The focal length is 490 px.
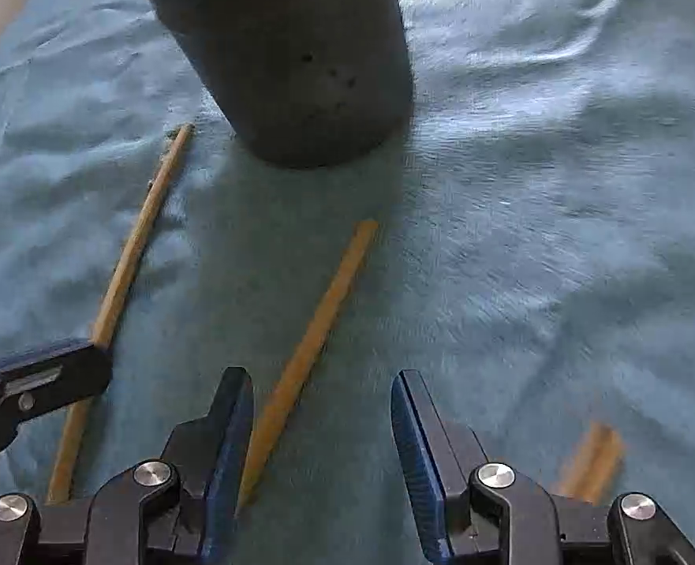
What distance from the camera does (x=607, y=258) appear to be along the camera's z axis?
140 mm

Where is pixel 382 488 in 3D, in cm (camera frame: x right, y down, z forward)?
(1.1, 5.9, 13.1)

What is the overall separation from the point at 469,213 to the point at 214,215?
9.6cm

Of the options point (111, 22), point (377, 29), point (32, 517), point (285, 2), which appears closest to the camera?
point (32, 517)

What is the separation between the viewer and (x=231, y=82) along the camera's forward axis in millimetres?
143

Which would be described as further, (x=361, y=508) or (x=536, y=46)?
(x=536, y=46)

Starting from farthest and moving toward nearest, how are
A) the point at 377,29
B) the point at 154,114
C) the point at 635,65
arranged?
the point at 154,114, the point at 635,65, the point at 377,29

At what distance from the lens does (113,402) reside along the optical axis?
162 mm

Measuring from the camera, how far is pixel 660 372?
0.123 m

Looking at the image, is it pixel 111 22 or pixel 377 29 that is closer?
pixel 377 29

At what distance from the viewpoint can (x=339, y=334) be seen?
153 millimetres

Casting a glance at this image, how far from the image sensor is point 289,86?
143 mm

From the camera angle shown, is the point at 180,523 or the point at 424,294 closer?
the point at 180,523

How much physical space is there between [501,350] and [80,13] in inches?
15.17

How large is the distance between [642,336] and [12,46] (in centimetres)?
49.7

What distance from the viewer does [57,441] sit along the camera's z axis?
16.1 cm

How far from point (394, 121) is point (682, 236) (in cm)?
11.5

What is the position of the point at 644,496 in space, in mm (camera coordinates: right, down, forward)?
(55, 40, 71)

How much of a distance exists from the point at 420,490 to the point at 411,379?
3.3 centimetres

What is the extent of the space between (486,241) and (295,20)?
0.090 meters

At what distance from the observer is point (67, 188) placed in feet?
0.701

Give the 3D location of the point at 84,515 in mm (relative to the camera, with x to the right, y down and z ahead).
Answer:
(-47, 43, 71)

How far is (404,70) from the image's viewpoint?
0.554 ft
